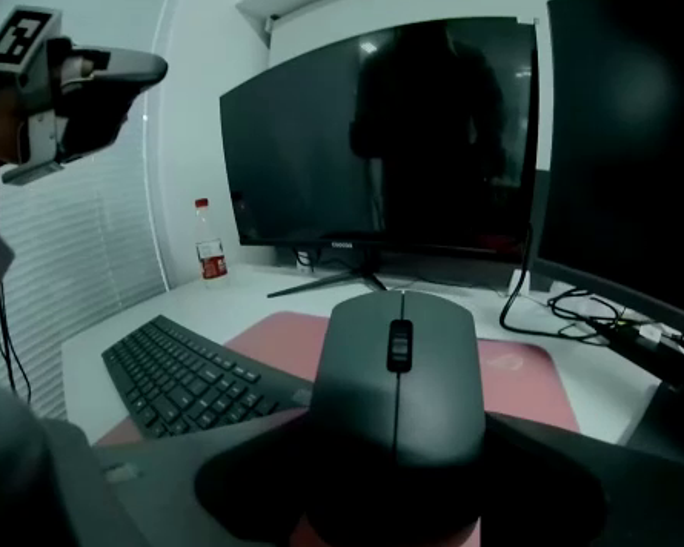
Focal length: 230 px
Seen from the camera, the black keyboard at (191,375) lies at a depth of 23.2cm.
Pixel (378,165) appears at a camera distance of 34.5cm.
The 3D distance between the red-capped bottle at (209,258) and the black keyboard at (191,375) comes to 37.7cm.
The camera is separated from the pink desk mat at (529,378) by 17.5cm.
